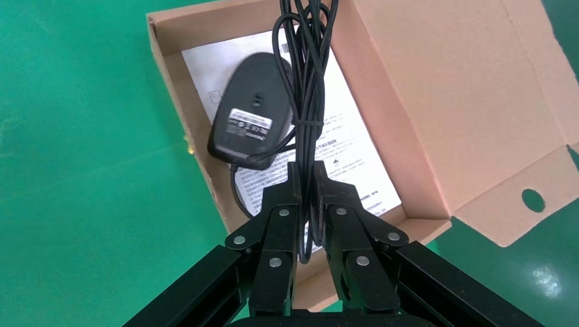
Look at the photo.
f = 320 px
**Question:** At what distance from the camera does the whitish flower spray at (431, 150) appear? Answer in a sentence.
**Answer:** I don't see any whitish flower spray in this image.

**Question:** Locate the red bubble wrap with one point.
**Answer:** This photo doesn't show any red bubble wrap.

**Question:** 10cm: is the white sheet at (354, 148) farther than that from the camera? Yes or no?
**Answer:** yes

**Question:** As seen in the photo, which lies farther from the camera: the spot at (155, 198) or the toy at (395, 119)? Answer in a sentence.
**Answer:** I don't see the toy anywhere in the frame.

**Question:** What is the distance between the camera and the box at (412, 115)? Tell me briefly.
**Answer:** 28cm from the camera.

